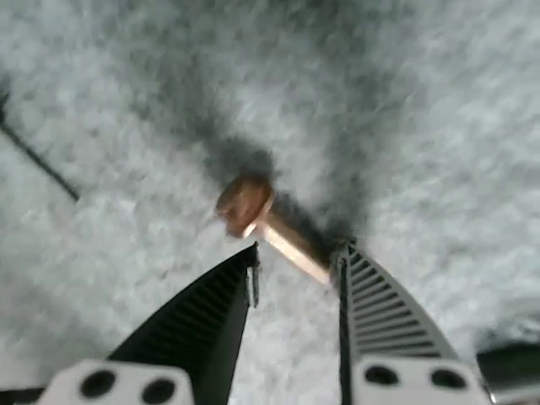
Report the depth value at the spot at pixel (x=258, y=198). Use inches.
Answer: 4 inches.
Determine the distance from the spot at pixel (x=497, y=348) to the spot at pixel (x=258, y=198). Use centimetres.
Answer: 10 centimetres.
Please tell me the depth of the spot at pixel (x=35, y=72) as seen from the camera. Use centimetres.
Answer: 10 centimetres.
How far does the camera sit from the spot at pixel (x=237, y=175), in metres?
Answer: 0.11 metres.
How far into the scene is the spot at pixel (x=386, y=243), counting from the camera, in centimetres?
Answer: 11 centimetres.
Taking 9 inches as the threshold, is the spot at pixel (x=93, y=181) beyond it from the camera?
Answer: No.
